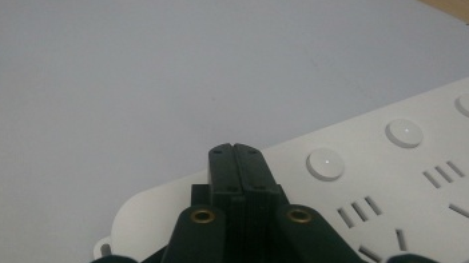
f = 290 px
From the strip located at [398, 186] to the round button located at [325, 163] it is 0.030 m.
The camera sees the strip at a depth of 0.115 m.
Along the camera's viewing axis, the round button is 0.118 m out.
